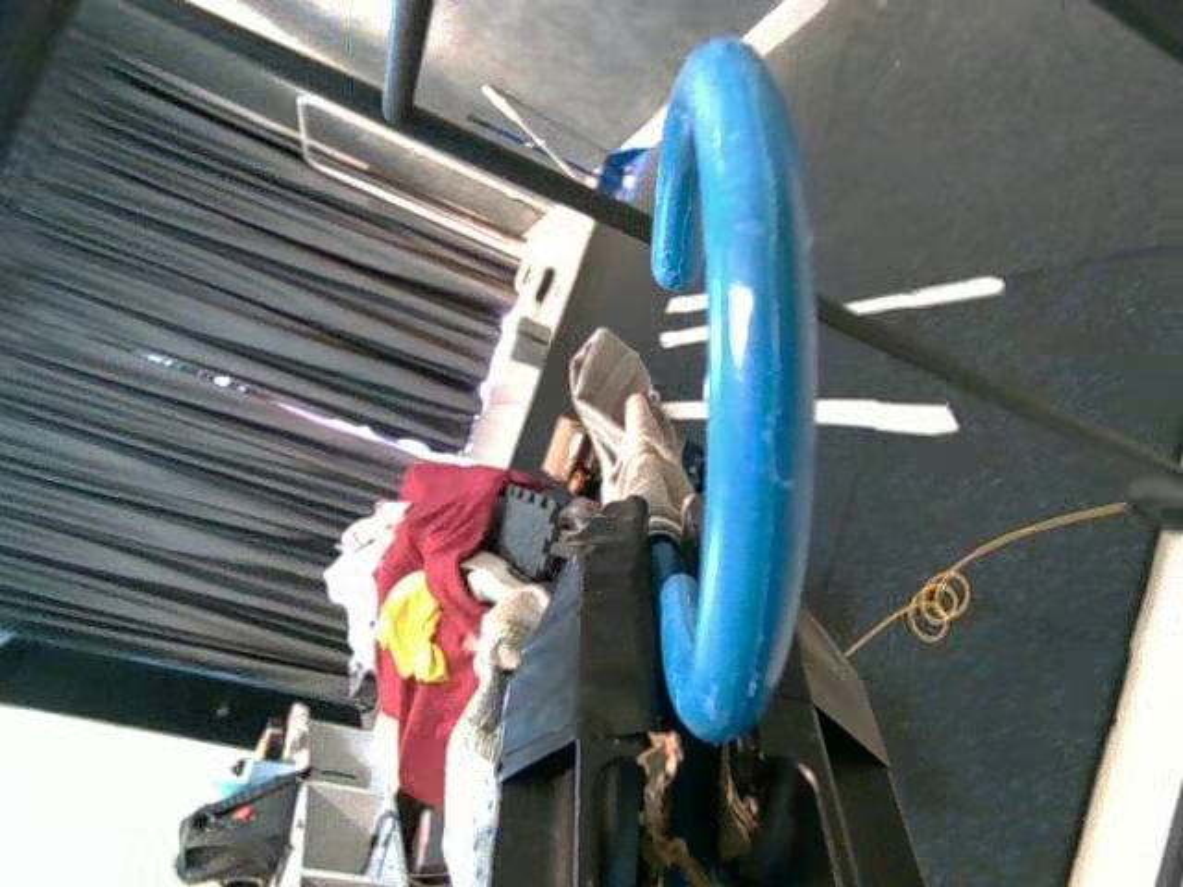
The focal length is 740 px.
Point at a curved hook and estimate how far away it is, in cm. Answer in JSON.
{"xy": [729, 183], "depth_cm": 5.4}
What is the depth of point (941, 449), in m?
0.99
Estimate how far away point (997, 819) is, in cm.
78.1
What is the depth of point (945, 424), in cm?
100.3
